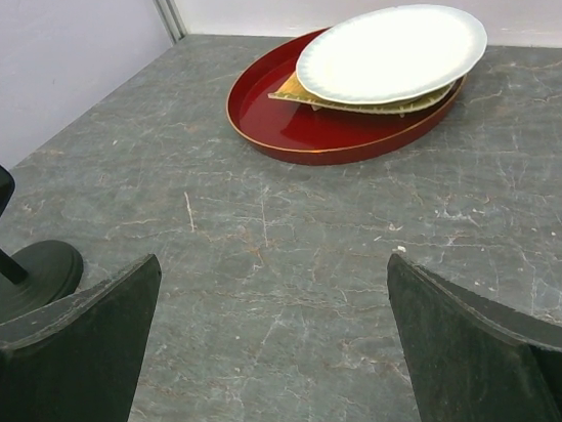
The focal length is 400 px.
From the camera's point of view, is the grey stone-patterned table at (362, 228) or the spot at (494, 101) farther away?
I'd go with the spot at (494, 101).
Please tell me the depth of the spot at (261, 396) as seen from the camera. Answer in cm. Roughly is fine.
Roughly 29 cm from the viewpoint.
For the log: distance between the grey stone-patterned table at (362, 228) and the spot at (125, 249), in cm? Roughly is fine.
That's roughly 25 cm.
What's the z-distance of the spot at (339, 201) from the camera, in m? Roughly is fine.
Maybe 0.40 m.
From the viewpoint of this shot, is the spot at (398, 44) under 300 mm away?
no
